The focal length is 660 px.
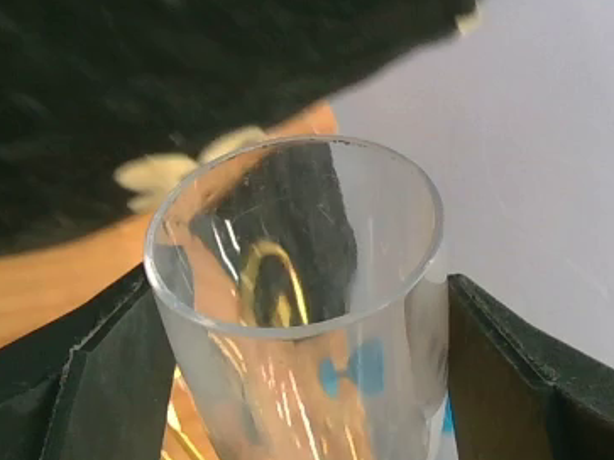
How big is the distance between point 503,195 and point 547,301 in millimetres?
157

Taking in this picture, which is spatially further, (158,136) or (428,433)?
(158,136)

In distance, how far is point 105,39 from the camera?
28.0 centimetres

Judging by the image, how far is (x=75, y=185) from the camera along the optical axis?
1.179 feet

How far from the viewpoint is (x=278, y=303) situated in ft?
0.527

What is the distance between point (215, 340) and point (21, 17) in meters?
0.220

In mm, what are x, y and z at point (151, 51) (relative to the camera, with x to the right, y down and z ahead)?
(-69, -79, 287)

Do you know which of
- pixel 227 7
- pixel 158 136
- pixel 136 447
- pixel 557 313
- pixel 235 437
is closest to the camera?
pixel 136 447

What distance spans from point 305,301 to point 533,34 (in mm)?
839

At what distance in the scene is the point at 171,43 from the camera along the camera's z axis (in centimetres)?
28.6

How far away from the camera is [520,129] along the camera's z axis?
2.968 ft

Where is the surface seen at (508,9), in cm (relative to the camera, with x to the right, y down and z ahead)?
(28.1, -30.8, 90.1)

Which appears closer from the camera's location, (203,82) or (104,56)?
(104,56)

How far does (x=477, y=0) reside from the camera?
0.337 metres

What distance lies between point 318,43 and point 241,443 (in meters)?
0.225

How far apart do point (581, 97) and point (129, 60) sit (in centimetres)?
72.7

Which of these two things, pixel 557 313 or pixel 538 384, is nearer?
pixel 538 384

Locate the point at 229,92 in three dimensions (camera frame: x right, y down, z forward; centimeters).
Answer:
(-3.8, -6.8, 32.2)

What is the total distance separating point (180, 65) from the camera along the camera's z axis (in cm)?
29.7

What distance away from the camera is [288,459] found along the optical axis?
125mm

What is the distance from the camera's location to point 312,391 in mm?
113

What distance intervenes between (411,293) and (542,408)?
41 mm

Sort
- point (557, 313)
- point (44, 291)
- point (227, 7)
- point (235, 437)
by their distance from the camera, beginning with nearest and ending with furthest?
point (235, 437)
point (227, 7)
point (44, 291)
point (557, 313)
